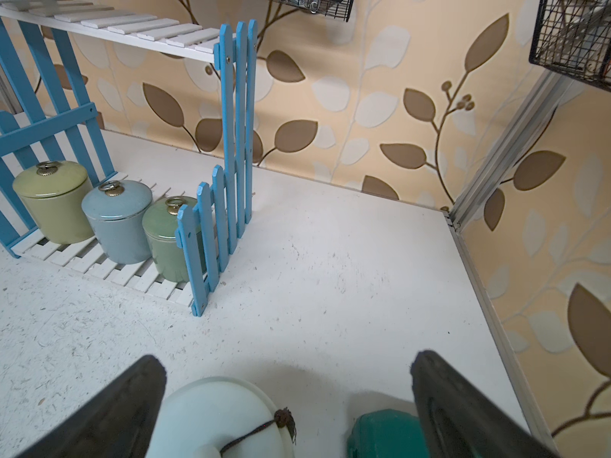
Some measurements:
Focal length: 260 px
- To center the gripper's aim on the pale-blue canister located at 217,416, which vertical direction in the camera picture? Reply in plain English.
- Direction: down.
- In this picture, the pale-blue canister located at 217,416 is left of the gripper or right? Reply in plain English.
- I'd say left.
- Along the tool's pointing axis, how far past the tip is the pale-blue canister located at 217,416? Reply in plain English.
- Estimated 42 mm.
